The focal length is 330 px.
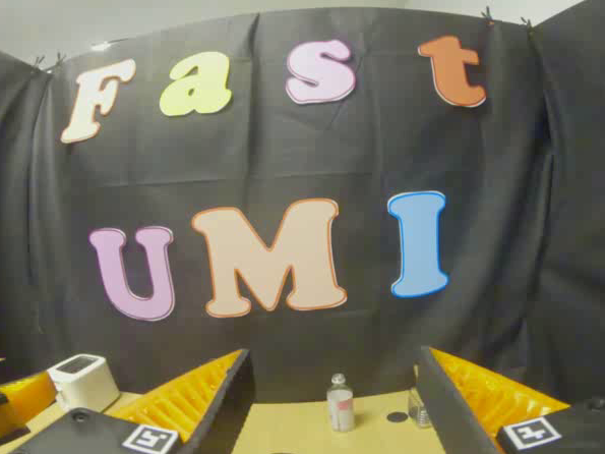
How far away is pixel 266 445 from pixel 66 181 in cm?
92.9

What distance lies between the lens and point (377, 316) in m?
0.83

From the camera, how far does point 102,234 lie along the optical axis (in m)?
0.77

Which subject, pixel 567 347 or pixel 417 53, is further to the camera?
pixel 417 53

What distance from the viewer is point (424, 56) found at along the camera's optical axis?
83.1 centimetres

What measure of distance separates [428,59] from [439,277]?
0.75 meters

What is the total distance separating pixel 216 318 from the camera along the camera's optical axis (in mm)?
824

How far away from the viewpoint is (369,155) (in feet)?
2.72

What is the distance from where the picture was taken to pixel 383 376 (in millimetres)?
823

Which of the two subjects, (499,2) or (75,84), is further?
(499,2)

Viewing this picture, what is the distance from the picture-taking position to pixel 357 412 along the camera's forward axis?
739 millimetres

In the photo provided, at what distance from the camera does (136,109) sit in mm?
773

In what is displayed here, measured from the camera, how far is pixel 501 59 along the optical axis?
0.81 m

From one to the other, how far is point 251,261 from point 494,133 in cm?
81.5

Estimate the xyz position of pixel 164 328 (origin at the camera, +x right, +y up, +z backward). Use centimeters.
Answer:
(-39.1, -31.9, -81.7)

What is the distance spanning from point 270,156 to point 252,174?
0.236 feet

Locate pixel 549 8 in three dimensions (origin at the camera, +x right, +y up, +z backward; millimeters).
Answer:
(879, 916, -660)

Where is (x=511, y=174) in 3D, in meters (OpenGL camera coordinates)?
(0.599, 0.170, -0.788)

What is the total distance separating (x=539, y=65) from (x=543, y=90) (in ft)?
0.41

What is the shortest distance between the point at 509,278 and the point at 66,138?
1.36 m
